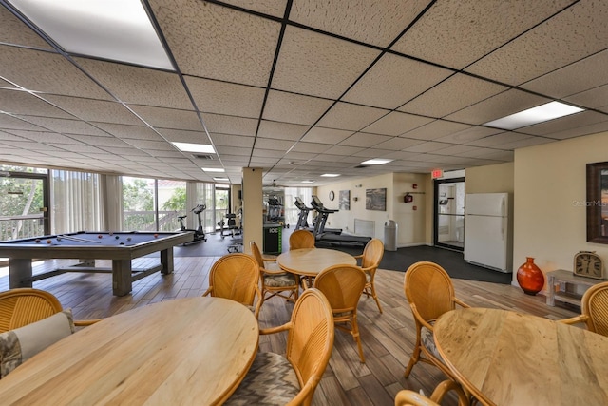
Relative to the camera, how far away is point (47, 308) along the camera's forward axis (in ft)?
4.20

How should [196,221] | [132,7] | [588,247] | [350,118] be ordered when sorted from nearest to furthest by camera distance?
1. [132,7]
2. [350,118]
3. [588,247]
4. [196,221]

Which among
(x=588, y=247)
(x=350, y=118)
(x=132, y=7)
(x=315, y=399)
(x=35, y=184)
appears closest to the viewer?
(x=132, y=7)

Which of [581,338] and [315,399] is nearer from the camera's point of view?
[581,338]

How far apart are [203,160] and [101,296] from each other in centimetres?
282

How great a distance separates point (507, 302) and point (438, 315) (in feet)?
7.10

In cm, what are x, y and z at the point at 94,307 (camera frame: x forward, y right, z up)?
(277, -276, -138)

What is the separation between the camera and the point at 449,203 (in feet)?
21.0

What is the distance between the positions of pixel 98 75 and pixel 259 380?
2.30m

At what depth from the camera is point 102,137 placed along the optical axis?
2.93 meters

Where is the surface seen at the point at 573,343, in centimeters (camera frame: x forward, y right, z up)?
(107, 138, -72)

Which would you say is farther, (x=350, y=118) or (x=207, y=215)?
(x=207, y=215)

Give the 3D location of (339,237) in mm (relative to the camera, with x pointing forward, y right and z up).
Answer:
(6625, 1124, -1079)

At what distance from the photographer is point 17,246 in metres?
2.87

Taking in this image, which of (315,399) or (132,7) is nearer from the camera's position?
(132,7)

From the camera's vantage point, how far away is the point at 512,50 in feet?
4.13

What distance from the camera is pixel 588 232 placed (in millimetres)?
2746

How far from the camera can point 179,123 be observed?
241 centimetres

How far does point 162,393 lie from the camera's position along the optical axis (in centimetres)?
76

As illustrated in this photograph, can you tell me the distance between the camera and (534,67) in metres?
1.41

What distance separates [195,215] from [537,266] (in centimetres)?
941

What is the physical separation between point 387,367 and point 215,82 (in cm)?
270

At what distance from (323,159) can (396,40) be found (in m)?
3.22
